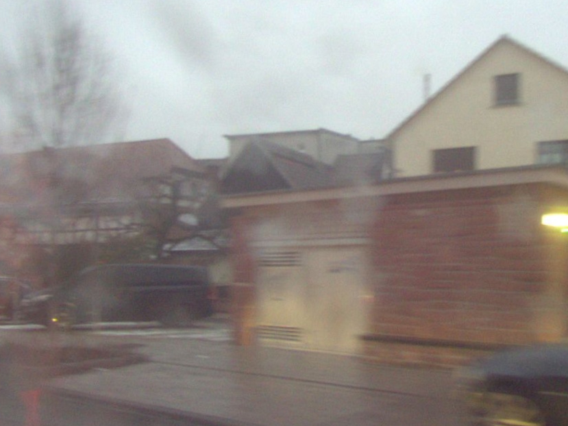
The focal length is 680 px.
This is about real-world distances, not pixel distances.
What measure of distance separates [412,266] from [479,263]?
121 cm

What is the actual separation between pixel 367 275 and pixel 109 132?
5213 millimetres

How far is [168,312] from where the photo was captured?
19.9 m

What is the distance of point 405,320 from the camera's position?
36.3 ft

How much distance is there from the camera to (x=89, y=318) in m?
18.8

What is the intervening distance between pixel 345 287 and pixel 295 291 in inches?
47.6

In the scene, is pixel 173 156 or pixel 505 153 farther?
pixel 173 156

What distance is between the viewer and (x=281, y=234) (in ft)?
44.2

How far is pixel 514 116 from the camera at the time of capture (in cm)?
2442

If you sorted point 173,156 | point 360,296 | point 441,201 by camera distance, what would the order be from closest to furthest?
point 441,201, point 360,296, point 173,156

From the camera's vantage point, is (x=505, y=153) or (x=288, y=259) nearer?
(x=288, y=259)

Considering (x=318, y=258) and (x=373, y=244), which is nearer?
(x=373, y=244)

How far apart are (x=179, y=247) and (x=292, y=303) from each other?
82.8 feet

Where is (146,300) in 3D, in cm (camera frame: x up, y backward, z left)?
(-244, -1964, 389)

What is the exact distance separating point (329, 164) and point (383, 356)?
122 ft

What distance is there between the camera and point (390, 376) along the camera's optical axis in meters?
10.7

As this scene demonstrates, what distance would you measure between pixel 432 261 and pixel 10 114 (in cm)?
742

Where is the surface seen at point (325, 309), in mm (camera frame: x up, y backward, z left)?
(-1726, -12501, -792)

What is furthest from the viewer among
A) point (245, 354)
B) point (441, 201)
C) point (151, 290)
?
point (151, 290)

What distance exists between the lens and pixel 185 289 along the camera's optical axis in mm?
20207

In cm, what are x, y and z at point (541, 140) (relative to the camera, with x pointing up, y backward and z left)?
(247, -2388, -912)

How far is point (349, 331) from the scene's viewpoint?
40.0ft

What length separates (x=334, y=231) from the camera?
41.1ft
